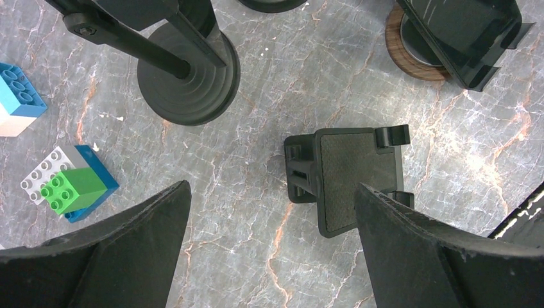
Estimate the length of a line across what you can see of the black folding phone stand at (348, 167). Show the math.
Real size ≈ 6.6 cm
Opposite edges: (345, 128), (353, 228)
Size in pixels = sqrt((353 - 345)^2 + (228 - 128)^2) = 100 px
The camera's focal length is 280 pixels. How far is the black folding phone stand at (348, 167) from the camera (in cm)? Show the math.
Distance from the camera = focal length * real size / size in pixels = 280 * 6.6 / 100 = 18.5 cm
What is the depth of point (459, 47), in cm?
22.2
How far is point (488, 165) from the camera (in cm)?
26.6
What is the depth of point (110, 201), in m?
0.33
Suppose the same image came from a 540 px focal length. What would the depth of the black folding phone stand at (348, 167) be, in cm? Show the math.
Distance from the camera = focal length * real size / size in pixels = 540 * 6.6 / 100 = 35.6 cm
